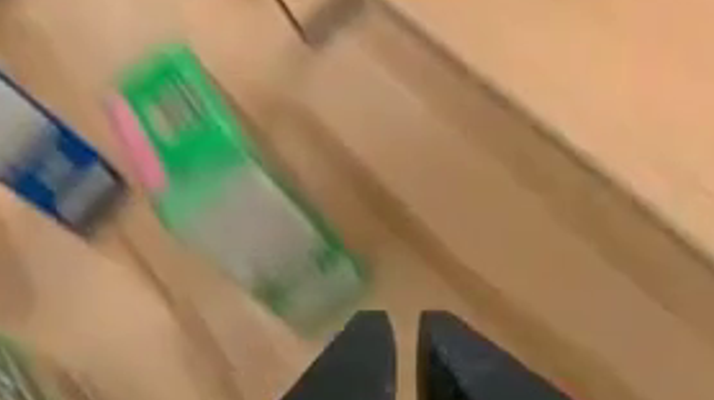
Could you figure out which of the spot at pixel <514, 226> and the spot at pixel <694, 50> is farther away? the spot at pixel <514, 226>
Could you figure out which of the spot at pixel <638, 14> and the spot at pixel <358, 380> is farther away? the spot at pixel <638, 14>
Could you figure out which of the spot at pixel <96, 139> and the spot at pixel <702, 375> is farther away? the spot at pixel <96, 139>
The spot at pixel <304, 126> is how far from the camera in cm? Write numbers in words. forty-four centimetres
